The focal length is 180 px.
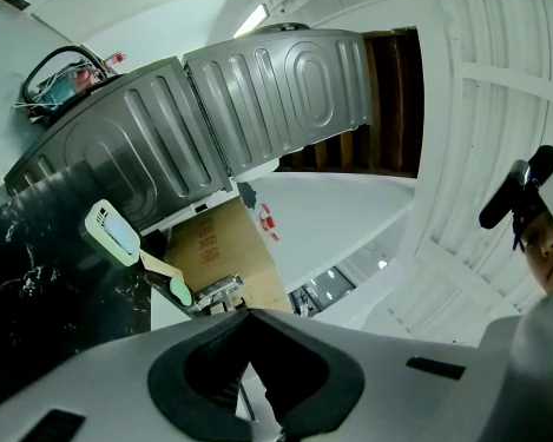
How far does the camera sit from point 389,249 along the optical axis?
7.008 ft

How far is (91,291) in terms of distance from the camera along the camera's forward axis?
0.500 ft

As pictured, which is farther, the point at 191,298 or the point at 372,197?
the point at 372,197

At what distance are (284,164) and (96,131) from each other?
209.1cm

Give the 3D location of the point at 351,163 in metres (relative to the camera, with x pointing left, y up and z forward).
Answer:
(-0.856, 0.644, 1.933)

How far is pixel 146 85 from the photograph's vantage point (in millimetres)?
400

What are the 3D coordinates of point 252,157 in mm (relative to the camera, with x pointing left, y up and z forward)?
(92, 261, 701)

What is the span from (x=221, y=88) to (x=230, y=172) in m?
0.317

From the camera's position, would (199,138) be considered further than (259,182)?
No

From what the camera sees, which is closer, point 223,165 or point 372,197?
point 223,165

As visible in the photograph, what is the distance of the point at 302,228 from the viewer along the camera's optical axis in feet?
5.366

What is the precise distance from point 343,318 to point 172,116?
2.424 m

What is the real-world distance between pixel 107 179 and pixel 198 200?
36.9 centimetres

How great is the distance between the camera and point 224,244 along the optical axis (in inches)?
30.12

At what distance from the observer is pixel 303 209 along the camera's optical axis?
1831 mm

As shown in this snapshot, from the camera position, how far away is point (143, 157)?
1.637 ft

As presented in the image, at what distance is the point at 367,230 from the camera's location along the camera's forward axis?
1459 millimetres

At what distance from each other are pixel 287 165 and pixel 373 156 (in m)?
1.030

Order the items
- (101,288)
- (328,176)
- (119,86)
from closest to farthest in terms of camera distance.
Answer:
(101,288), (119,86), (328,176)

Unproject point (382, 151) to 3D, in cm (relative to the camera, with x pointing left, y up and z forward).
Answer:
(-111.7, 71.6, 170.8)

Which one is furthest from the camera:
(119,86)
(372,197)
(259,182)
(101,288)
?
(259,182)

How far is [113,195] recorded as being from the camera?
49.4 centimetres

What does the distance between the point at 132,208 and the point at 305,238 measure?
1.287 meters
